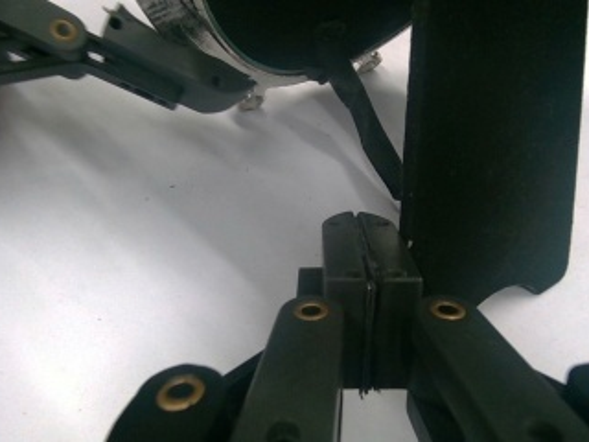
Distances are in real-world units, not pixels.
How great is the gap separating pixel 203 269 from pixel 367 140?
72 millimetres

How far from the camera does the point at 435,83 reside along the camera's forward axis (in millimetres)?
96

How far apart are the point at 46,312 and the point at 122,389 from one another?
3.4 centimetres

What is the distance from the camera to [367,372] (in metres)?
0.077

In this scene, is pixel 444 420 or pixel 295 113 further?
pixel 295 113

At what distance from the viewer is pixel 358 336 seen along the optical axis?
0.075m

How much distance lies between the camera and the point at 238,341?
0.380 feet

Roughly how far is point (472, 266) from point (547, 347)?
0.043 meters

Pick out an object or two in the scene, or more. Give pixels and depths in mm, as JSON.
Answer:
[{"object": "thin black strap", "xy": [370, 129], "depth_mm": 142}]

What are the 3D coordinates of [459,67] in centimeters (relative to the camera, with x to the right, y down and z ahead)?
(4.4, -4.1, 10.3)

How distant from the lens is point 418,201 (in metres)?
0.090

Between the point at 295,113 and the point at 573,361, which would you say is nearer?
the point at 573,361

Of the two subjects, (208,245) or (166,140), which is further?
(166,140)

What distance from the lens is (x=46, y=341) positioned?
0.384 feet

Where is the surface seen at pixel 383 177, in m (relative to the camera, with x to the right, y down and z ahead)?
(0.033, -0.016, 0.143)

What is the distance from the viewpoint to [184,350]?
0.377 feet

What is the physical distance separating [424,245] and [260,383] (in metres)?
0.054

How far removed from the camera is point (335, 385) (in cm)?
5.2
